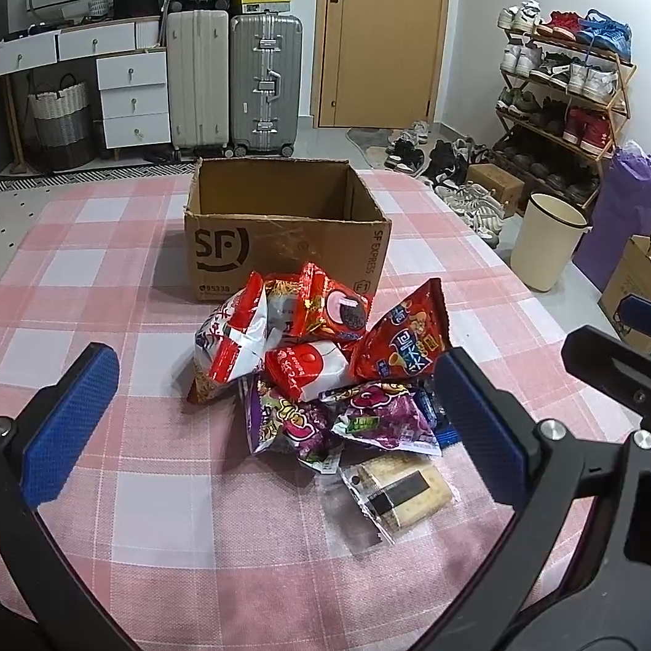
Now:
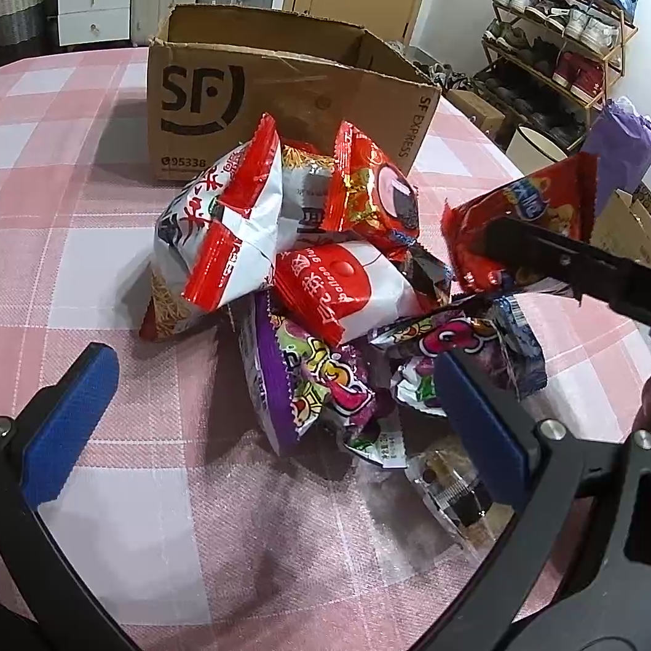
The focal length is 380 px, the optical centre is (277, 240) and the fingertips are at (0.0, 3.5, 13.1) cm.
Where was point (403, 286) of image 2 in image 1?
[344, 366]
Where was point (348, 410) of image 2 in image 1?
[298, 438]
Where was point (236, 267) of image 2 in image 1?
[237, 361]
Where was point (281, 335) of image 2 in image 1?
[265, 397]
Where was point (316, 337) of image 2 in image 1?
[286, 398]
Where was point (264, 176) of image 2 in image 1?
[253, 309]
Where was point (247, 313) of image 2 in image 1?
[246, 386]
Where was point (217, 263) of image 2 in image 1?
[227, 359]
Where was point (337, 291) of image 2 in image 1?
[299, 370]
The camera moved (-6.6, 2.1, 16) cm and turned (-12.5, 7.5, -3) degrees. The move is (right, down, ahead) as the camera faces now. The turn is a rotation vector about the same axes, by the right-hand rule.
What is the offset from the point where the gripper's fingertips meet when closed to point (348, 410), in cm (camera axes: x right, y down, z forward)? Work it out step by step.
Match in image 1: (298, 438)
Lens distortion: significant, but it mostly cancels in the depth
Without the rotation = (298, 438) rotated by (12.5, -7.5, 3) degrees = (241, 342)
Shift in x = 241 - 348 = -107 px
Pixels from centre = 241 - 277 = -36 px
Depth = (focal length * move right - pixels from centre * move ahead) / shift = (380 * (-6.6) - (-36) * 16) / (-107) = (-2508 - (-576)) / (-107) = -1932 / (-107) = 18.1 cm
Right of the camera: about 3.7 cm
Down from the camera: about 8.8 cm
From the fingertips = (right, down, depth) - fingertips = (3.7, 8.8, 18.1) - (0.0, 3.5, 13.1) = (3.7, 5.3, 5.0) cm
Between the fingers? no
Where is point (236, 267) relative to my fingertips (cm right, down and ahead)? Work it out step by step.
Match in image 1: (237, 361)
Lens distortion: small
Without the rotation = (237, 361) rotated by (12.5, -7.5, 3) degrees = (184, 273)
Shift in x = 184 - 236 = -52 px
Pixels from centre = 184 - 277 = -93 px
Depth = (focal length * move right - pixels from centre * move ahead) / shift = (380 * (-6.6) - (-93) * 16) / (-52) = (-2508 - (-1488)) / (-52) = -1020 / (-52) = 19.6 cm
Right of the camera = (x - centre x) * depth / focal length = (236 - 277) * 19.6 / 380 = -2.1 cm
Down from the camera = (y - centre y) * depth / focal length = (267 - 240) * 19.6 / 380 = 1.4 cm
From the fingertips = (right, down, depth) - fingertips = (-2.1, 1.4, 19.6) - (0.0, 3.5, 13.1) = (-2.1, -2.1, 6.5) cm
Between the fingers? no
